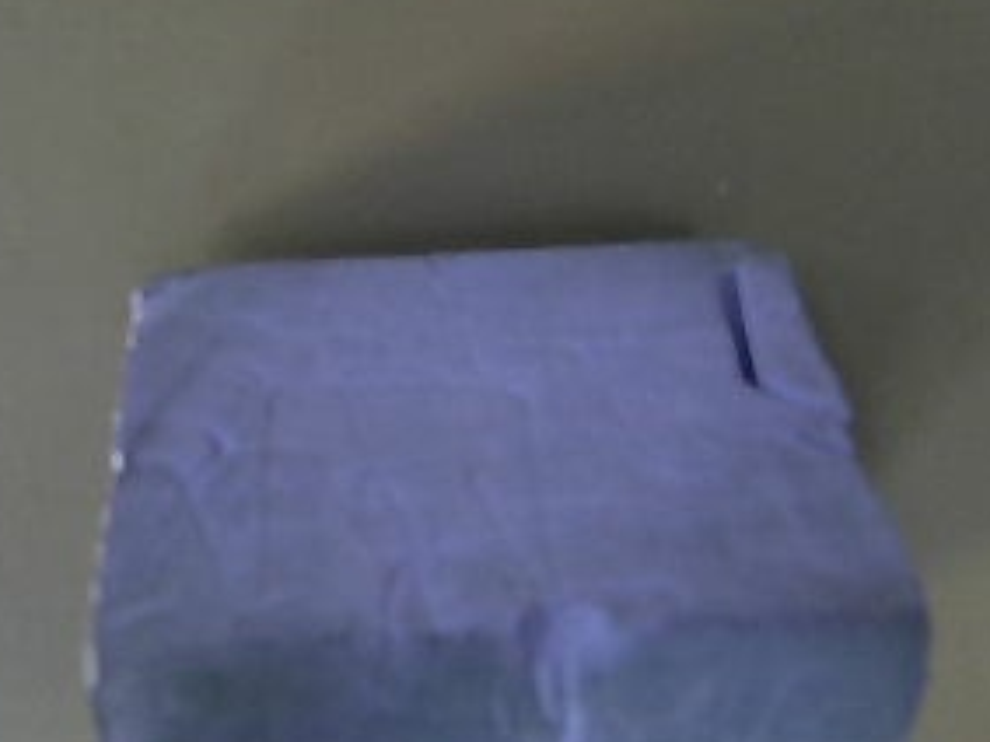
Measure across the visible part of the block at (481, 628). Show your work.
Real span ≈ 6.2 cm
Edges: (96, 628), (925, 628)
Span in pixels = 925 - 96 = 829 px
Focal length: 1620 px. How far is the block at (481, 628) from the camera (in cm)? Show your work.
Distance from the camera = focal length * real span / span in pixels = 1620 * 6.2 / 829 = 12.1 cm
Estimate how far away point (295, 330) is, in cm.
15.6
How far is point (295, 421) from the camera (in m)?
0.143
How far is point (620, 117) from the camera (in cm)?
16.5
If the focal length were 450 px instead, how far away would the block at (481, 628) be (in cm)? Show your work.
Distance from the camera = focal length * real span / span in pixels = 450 * 6.2 / 829 = 3.4 cm
